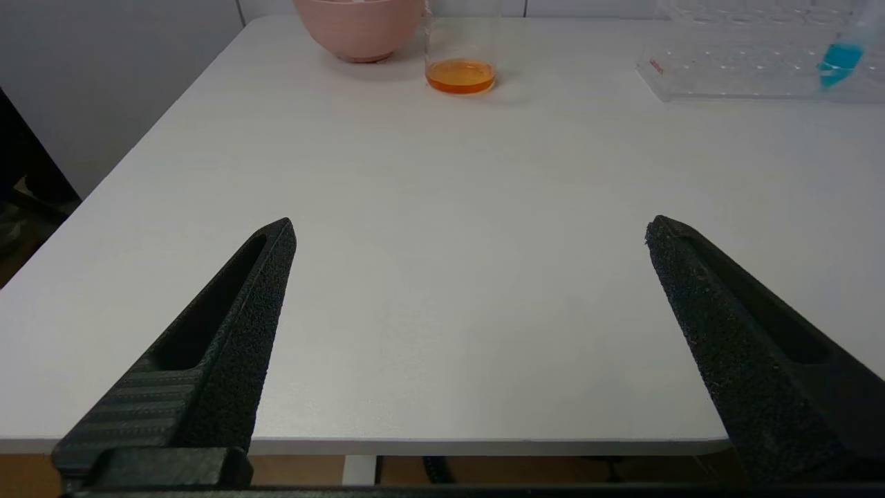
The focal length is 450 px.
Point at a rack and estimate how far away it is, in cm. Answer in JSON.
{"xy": [753, 66], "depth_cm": 44.3}
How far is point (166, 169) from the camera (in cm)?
36.3
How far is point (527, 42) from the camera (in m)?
0.539
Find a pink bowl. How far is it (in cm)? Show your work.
Location: (359, 28)
Opposite edges: (308, 31), (416, 31)
Apparent span = 416 - 308 = 108 px
Actual span ≈ 11.7 cm
Depth = focal length × actual span / apparent span = 450 × 11.7 / 108 = 48.8 cm
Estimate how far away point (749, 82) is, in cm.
44.7
